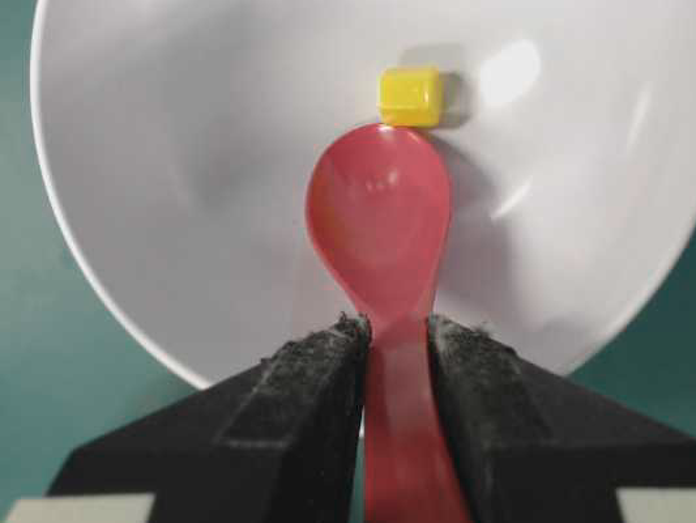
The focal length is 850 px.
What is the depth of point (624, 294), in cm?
17.1
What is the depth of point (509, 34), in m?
0.222
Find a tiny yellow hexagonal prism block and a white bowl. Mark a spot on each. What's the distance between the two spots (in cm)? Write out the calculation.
Tiny yellow hexagonal prism block: at (410, 90), depth ≈ 21.6 cm
White bowl: at (192, 97), depth ≈ 21.9 cm
Gap in the image plane ≈ 5.6 cm
Depth gap = 21.9 - 21.6 = 0.3 cm
Straight-line distance = √(gap in the image plane² + depth gap²) = √(5.6² + 0.3²) = 5.6 cm
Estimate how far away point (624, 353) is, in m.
0.232
